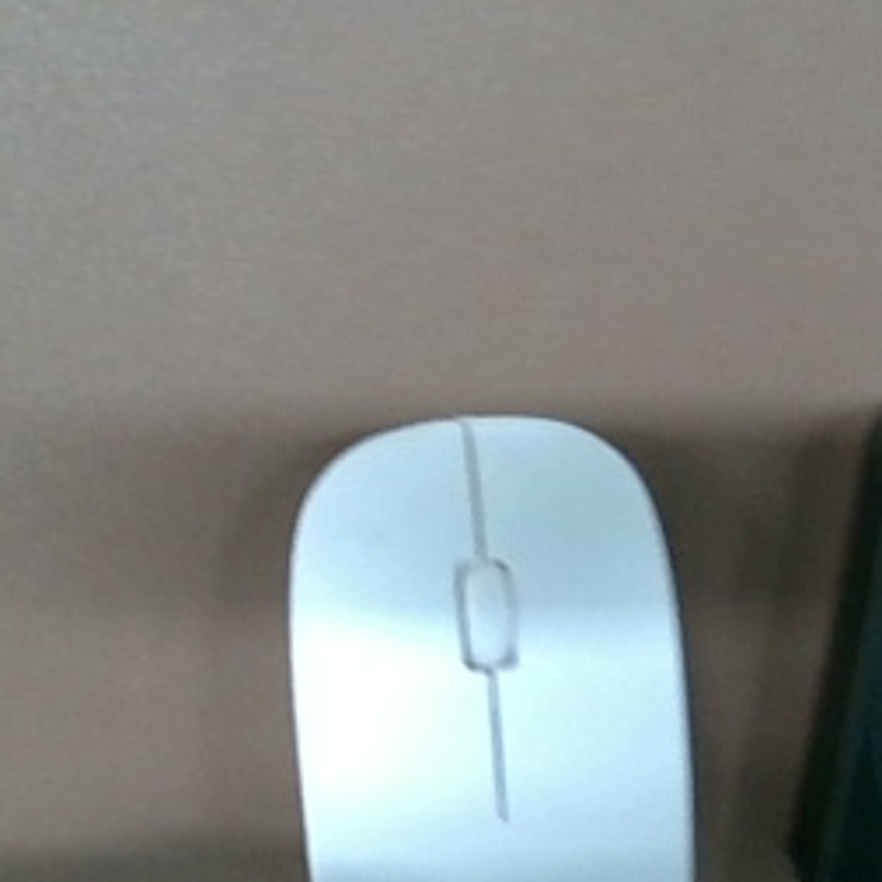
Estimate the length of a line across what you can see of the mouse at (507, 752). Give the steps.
Actual span ~ 5.9 cm
Endpoints: (301, 769), (687, 739)
Apparent span = sqrt((687 - 301)**2 + (769 - 739)**2) = 387 px
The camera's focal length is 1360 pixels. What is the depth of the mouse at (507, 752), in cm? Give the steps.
Depth = focal length * actual span / apparent span = 1360 * 5.9 / 387 = 20.7 cm
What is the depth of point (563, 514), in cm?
19.9
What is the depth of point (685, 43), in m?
0.20
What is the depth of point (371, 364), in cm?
20.5
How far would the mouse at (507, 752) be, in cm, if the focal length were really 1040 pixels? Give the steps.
Depth = focal length * actual span / apparent span = 1040 * 5.9 / 387 = 15.9 cm
